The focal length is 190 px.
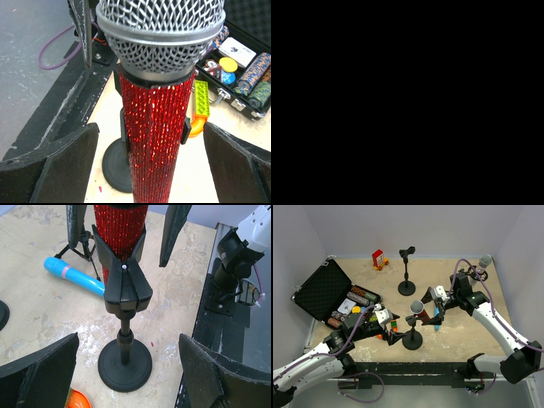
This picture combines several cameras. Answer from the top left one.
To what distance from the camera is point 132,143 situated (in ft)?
0.40

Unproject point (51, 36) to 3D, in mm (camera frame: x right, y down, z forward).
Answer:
(-224, -174, 540)

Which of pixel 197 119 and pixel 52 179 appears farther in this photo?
pixel 197 119

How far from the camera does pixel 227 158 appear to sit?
0.324 ft

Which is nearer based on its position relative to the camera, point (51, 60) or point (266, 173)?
point (266, 173)

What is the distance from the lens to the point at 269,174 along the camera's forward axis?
0.06 metres

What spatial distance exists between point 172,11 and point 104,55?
1.527 feet

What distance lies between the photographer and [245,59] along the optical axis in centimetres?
51.1

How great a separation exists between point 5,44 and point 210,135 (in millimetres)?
569

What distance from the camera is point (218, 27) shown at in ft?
0.23

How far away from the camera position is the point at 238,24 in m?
0.55

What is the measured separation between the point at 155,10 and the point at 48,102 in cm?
42.6

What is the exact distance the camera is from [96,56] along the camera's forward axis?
0.51 m

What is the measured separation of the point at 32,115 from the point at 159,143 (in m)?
0.39

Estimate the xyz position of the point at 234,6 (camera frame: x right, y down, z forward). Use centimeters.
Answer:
(28.7, -27.9, 54.0)

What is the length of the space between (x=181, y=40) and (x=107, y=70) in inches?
17.46

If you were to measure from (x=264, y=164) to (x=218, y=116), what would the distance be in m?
0.41

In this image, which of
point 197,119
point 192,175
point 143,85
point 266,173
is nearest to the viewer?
point 266,173

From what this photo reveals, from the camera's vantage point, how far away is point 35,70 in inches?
19.05

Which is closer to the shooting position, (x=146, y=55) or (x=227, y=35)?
(x=146, y=55)

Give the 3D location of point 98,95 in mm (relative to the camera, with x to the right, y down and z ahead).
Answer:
(-86, -13, 463)

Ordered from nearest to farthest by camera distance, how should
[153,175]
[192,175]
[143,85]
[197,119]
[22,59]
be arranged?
[143,85], [153,175], [192,175], [197,119], [22,59]

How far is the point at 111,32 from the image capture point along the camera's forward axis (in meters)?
0.07
